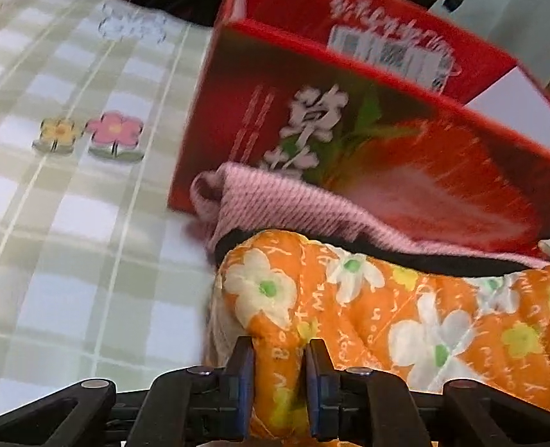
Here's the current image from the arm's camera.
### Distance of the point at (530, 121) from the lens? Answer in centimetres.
~40.0cm

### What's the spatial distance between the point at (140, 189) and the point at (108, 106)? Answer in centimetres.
~9.4cm

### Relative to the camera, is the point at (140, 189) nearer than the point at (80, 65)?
Yes

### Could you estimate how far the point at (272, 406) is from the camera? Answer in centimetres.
~14.3cm

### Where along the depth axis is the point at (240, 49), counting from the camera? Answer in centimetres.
~22.4cm

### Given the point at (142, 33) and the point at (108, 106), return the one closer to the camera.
The point at (108, 106)

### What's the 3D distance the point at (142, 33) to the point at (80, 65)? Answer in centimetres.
~10.9cm

